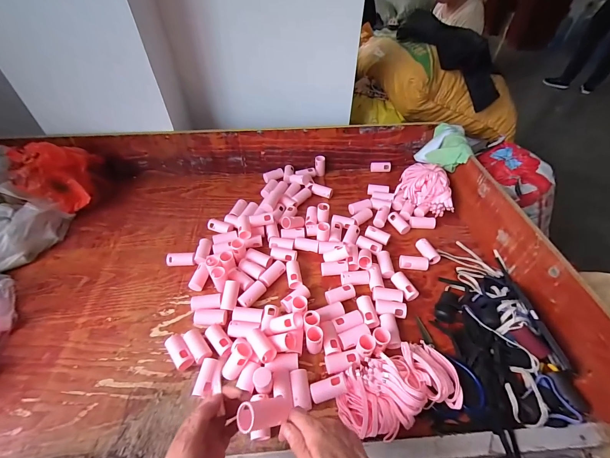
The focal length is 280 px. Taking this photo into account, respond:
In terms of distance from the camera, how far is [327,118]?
39.48 inches

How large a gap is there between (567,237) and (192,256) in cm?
267.9

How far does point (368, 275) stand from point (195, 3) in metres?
0.825

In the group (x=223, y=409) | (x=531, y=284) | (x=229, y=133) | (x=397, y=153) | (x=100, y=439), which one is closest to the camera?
(x=223, y=409)

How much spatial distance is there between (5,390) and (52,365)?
7.2 centimetres

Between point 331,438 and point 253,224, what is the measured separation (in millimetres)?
518

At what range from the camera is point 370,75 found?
1.230 meters

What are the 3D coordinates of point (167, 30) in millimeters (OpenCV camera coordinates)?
(-393, -569, 810)

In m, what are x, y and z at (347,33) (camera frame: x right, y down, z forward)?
(0.125, -0.572, 0.828)

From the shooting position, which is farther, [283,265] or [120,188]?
[120,188]

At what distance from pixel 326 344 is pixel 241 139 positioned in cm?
65.6

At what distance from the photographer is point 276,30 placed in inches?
31.70

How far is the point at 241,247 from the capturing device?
2.237 ft

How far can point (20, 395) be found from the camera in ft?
1.718

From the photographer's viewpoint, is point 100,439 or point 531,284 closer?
point 100,439

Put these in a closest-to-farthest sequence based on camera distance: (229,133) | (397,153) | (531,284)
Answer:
(531,284), (229,133), (397,153)

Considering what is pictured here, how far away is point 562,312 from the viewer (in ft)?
1.696

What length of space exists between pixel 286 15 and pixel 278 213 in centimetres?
54.7

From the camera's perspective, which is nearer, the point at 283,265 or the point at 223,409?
the point at 223,409

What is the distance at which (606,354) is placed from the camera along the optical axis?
1.469 feet

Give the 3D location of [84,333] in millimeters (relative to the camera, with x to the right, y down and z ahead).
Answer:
(-466, 220, 595)

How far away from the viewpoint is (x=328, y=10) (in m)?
0.786

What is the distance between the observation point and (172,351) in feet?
1.787
